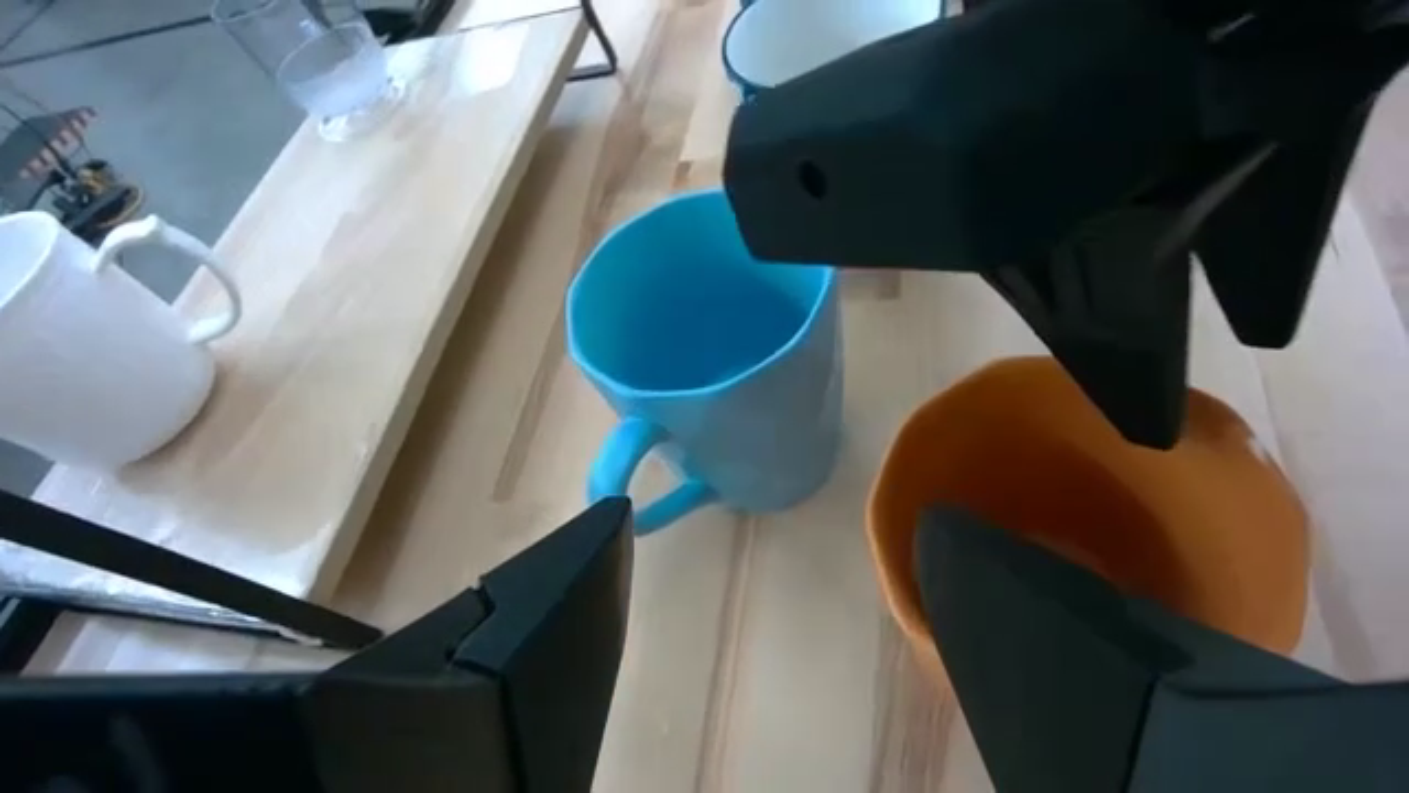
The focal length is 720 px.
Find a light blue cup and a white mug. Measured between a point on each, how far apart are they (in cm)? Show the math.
Light blue cup: pixel (701, 327), depth ~ 29.0 cm
White mug: pixel (104, 360), depth ~ 29.5 cm
Difference across the image ~ 25.0 cm
Depth difference = 29.5 - 29.0 = 0.5 cm
Distance = sqrt(difference across the image**2 + depth difference**2) = sqrt(25.0**2 + 0.5**2) = 25.0 cm
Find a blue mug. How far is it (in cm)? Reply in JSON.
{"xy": [789, 34], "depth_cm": 29.3}
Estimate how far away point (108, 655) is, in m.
0.33
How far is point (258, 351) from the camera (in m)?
0.36
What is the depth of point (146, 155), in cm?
268.2
